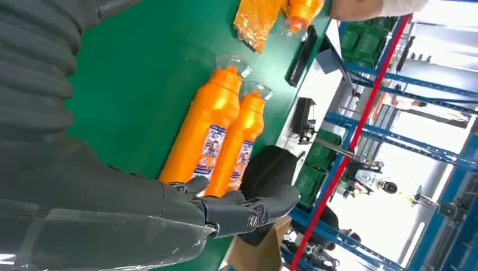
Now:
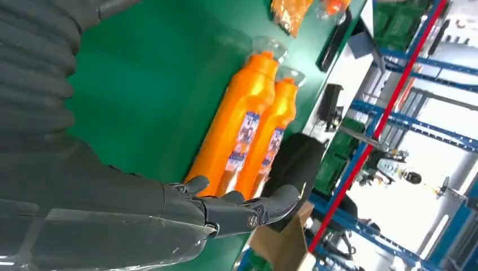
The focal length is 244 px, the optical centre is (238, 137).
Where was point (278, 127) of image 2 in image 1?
[246, 140]
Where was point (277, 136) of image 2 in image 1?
[245, 149]
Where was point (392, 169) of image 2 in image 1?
[369, 180]
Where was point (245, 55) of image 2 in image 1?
[210, 69]
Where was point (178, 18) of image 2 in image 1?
[137, 34]
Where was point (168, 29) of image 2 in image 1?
[126, 44]
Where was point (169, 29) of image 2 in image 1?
[127, 44]
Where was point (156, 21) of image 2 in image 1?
[113, 36]
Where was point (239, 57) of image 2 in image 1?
[205, 72]
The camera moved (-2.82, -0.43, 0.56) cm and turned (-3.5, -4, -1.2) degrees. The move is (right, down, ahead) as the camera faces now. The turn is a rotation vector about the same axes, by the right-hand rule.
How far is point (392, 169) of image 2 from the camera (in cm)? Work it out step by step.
In image 1: (369, 180)
Lens distortion: small
With the camera's turn undone = (369, 180) rotated by (3.5, 4, 1.2) degrees = (390, 169)
Disparity in x = 390 − 392 = -2 px, too small to triangulate
Depth by eye ≈ 336.6 cm
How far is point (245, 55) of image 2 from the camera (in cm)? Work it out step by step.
In image 1: (210, 69)
Lens distortion: small
With the camera's turn undone = (210, 69) rotated by (3.5, 4, 1.2) degrees = (228, 53)
Disparity in x = 228 − 245 = -17 px
Pixels from centre = 228 − 238 = -10 px
Depth = (focal length × move right − pixels from centre × move ahead) / disparity = (244 × (-2.82) − (-10) × 0.56) / (-17) = (-688.08 − (-5.6)) / (-17) = -682.48 / (-17) = 40.1 cm
